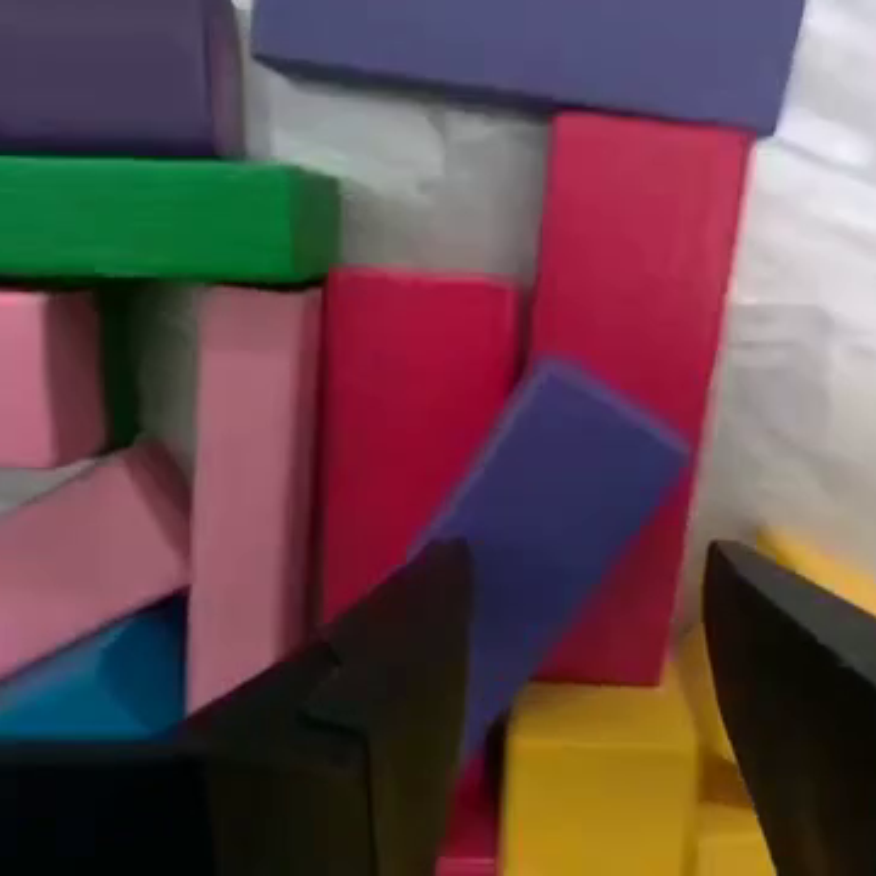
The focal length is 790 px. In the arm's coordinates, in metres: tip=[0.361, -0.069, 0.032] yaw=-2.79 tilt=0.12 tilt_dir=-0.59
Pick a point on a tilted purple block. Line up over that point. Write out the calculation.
Tilted purple block: pixel (548, 521)
Where the gripper would land: (596, 545)
Gap right in the picture ≈ -0.007 m
Gap up in the picture ≈ 0.004 m
Picture right, in the arm's axes = (cos(yaw), sin(yaw)) = (cos(-2.79), sin(-2.79)) = (-0.939, -0.344)
Picture up, in the arm's axes = (-sin(yaw), cos(yaw)) = (0.344, -0.939)
Move = gap right · picture right + gap up · picture up = -0.007 · (-0.939, -0.344) + 0.004 · (0.344, -0.939) = (0.008, -0.001) m
Goal = tip + move = (0.361, -0.069) + (0.008, -0.001) = (0.369, -0.070) m
Distance to move = √(0.008² + (-0.001)²) = 0.008 m
Lined up already (within 0.02 m)? 0.008 < 0.02, so yes
